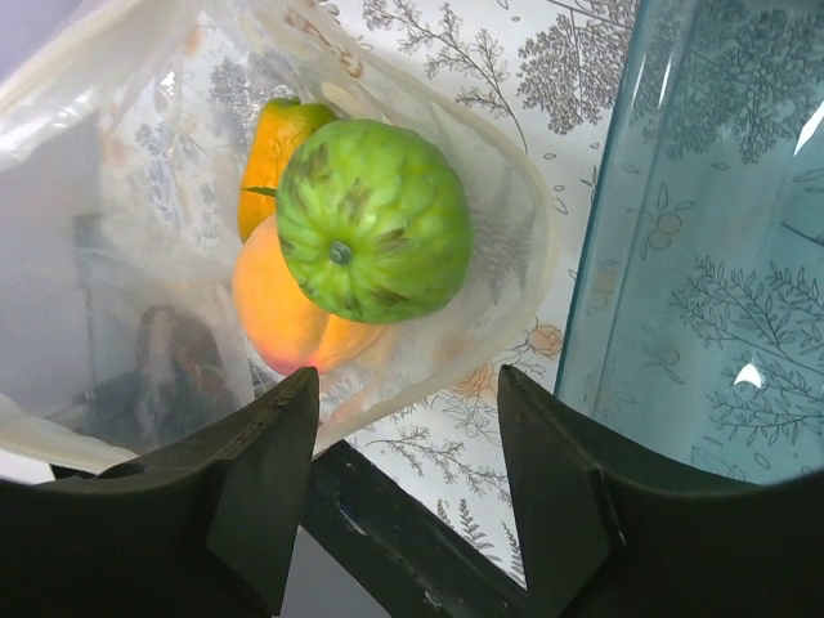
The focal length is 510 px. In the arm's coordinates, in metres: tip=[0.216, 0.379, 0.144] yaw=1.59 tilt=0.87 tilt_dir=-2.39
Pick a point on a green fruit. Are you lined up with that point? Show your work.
Green fruit: at (374, 211)
Spot straight below the gripper: (576, 299)
Gap right in the image ≈ -0.022 m
Gap up in the image ≈ 0.047 m
Image right, in the arm's axes = (cos(yaw), sin(yaw)) = (cos(1.59), sin(1.59)) = (-0.019, 1.000)
Image up, in the arm's axes = (-sin(yaw), cos(yaw)) = (-1.000, -0.019)
Move = gap right * image right + gap up * image up = -0.022 * (-0.019, 1.000) + 0.047 * (-1.000, -0.019) = (-0.047, -0.023) m
Goal = tip + move = (0.216, 0.379) + (-0.047, -0.023) = (0.169, 0.356) m
Distance to move = sqrt((-0.047)^2 + (-0.023)^2) = 0.052 m
Lined up (within 0.02 m)? 0.052 >= 0.02, so no
